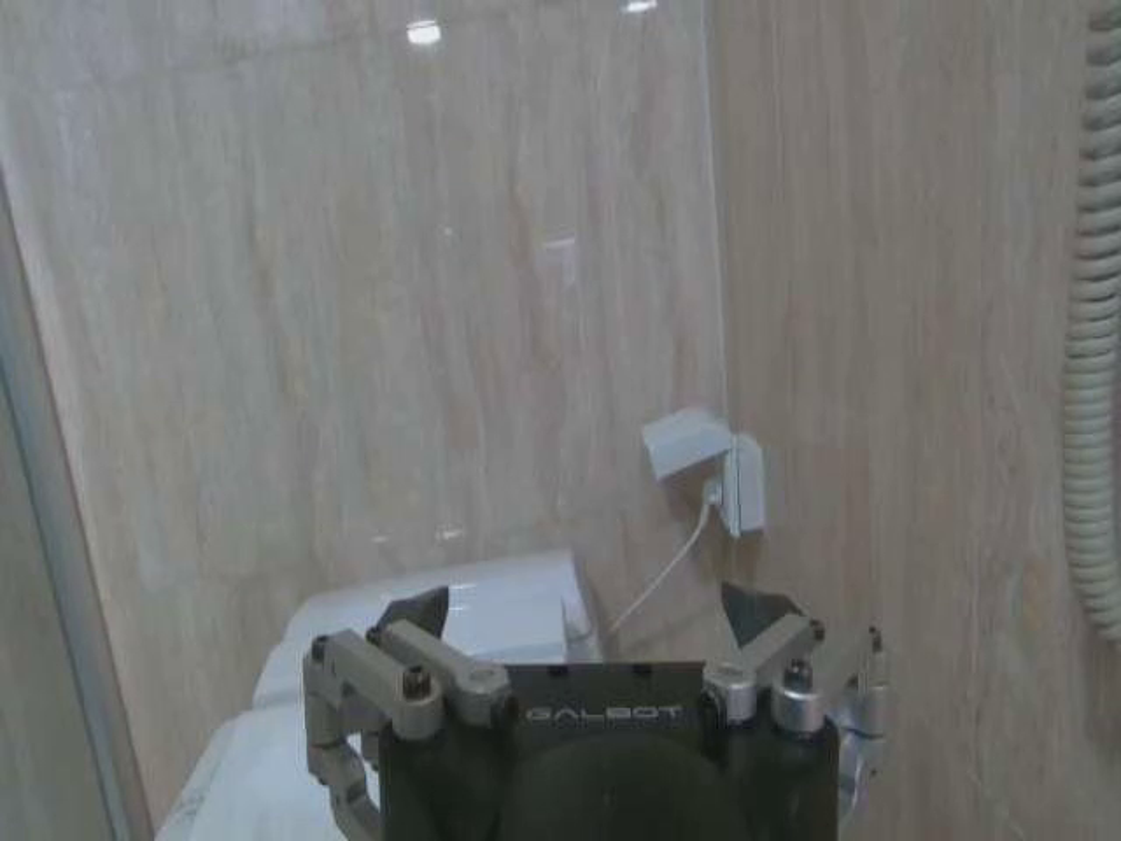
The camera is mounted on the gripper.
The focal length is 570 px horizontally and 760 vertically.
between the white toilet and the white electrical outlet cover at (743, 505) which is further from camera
the white electrical outlet cover
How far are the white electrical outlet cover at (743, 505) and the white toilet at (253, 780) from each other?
64.5cm
